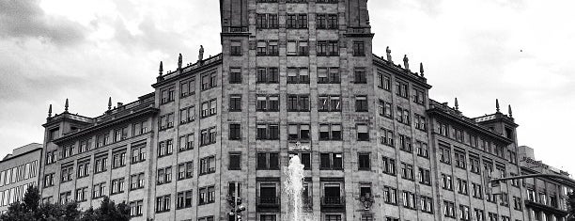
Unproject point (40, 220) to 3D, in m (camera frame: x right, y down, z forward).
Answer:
(-18.99, 8.47, 65.31)

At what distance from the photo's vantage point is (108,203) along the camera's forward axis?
70.7 meters

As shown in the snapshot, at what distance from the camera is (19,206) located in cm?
6650

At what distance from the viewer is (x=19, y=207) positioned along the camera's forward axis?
218ft

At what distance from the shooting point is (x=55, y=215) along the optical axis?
2630 inches

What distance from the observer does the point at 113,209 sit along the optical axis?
229ft

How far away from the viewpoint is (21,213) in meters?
64.1

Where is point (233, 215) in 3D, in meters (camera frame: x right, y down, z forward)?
(-2.85, 5.56, 44.78)

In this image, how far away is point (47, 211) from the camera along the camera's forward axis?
219ft

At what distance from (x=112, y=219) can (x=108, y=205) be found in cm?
139

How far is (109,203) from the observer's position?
7112 cm

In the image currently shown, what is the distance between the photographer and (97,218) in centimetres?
6881

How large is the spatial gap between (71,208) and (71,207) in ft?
0.25

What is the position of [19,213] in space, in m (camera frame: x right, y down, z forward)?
(-20.28, 7.82, 64.12)
